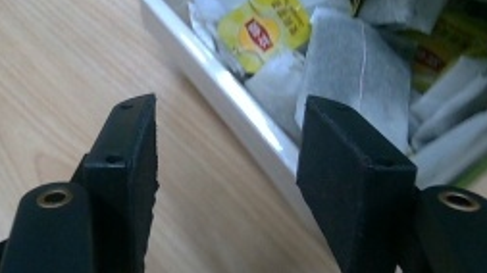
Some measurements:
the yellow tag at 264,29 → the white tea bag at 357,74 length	3.7 centimeters
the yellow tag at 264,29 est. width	2.2 centimeters
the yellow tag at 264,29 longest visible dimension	3.2 centimeters
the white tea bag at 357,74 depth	14.9 centimeters
